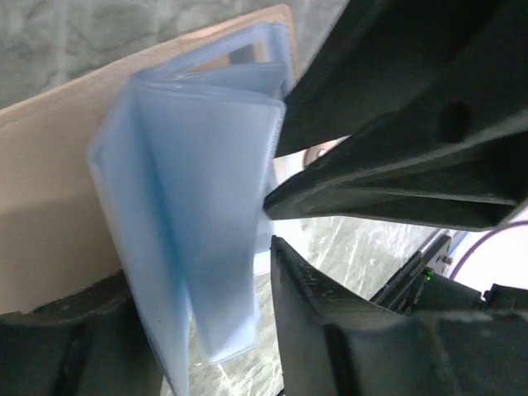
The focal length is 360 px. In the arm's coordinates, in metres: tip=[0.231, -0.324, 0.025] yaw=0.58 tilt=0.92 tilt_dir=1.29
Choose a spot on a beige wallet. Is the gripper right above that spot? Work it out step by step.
Beige wallet: at (2, 245)
Going straight down, the gripper lands at: (199, 230)
Error right in the image ~ -0.074 m
Error up in the image ~ 0.019 m (measured parallel to the ground, though from here the point appears below the landing spot)
Image right, in the arm's axes = (cos(yaw), sin(yaw)) = (cos(0.58), sin(0.58)) = (0.836, 0.548)
Image up, in the arm's axes = (-sin(yaw), cos(yaw)) = (-0.548, 0.836)
Move = error right * image right + error up * image up = -0.074 * (0.836, 0.548) + 0.019 * (-0.548, 0.836) = (-0.072, -0.025) m
Goal = tip + move = (0.231, -0.324) + (-0.072, -0.025) = (0.159, -0.349) m
Distance to move = sqrt((-0.072)**2 + (-0.025)**2) = 0.076 m
Lined up (within 0.02 m)? 0.076 >= 0.02, so no
